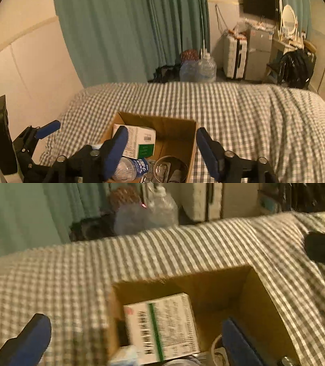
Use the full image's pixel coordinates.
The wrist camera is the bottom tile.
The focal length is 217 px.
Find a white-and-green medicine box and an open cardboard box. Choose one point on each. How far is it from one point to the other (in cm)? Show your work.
White-and-green medicine box: at (162, 328), depth ≈ 24.9 cm
Open cardboard box: at (218, 293), depth ≈ 33.2 cm
Difference in the image plane ≈ 10.6 cm
Depth difference = 33.2 - 24.9 = 8.3 cm
Distance = √(difference in the image plane² + depth difference²) = √(10.6² + 8.3²) = 13.5 cm
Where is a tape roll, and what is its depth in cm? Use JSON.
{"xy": [218, 363], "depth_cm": 27.6}
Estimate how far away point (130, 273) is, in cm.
45.3
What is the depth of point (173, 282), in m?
0.307
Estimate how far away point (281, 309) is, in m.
0.335
